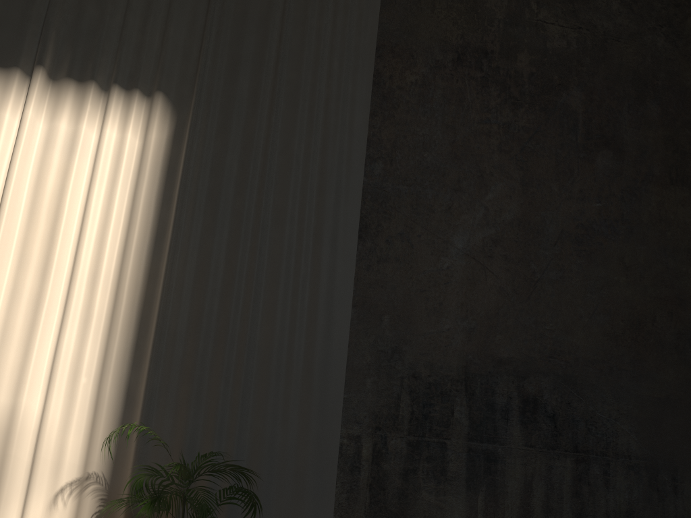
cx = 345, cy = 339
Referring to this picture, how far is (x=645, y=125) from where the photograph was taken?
20.7 ft

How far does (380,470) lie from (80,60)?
14.9ft

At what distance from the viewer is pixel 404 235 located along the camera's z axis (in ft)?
18.4

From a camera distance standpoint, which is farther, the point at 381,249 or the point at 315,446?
the point at 381,249

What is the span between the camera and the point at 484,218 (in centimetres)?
578

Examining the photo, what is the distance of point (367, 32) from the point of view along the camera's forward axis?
586 cm

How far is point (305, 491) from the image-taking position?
190 inches

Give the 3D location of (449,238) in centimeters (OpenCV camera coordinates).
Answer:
(100, -96, 567)

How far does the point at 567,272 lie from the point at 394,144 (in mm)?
2107

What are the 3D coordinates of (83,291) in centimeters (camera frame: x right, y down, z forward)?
(-216, -40, 489)

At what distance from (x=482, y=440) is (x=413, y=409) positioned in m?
0.69

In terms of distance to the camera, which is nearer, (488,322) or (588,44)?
(488,322)

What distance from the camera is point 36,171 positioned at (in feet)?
16.7

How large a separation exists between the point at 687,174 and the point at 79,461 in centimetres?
649

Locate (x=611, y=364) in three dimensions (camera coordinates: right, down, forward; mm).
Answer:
(2527, 242, 5643)

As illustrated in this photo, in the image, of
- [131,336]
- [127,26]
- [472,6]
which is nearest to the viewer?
[131,336]

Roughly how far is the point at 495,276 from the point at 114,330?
3.45 m

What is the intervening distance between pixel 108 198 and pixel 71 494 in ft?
8.07

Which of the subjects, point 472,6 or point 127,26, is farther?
point 472,6

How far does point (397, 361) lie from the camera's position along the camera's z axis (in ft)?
17.5

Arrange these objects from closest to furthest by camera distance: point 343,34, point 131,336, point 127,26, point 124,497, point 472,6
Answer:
point 124,497 < point 131,336 < point 127,26 < point 343,34 < point 472,6

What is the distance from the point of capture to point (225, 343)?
16.2ft

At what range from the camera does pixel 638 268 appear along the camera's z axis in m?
5.92
